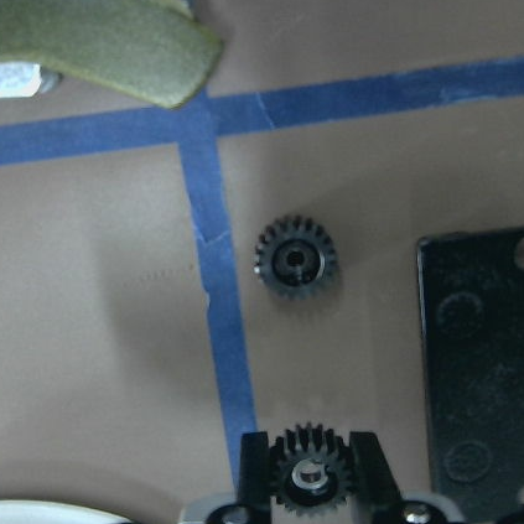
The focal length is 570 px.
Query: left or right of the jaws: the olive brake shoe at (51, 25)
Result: left
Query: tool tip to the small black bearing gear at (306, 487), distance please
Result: ~1.5cm
